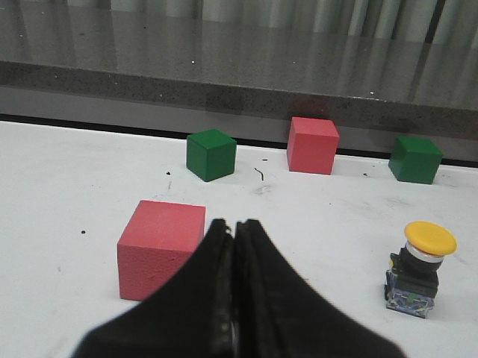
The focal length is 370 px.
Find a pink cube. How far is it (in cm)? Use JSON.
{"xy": [312, 145], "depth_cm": 49.8}
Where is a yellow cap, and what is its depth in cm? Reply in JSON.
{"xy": [432, 239], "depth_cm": 29.2}
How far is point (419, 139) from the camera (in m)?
0.537
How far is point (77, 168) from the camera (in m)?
0.477
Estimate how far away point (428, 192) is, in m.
0.502
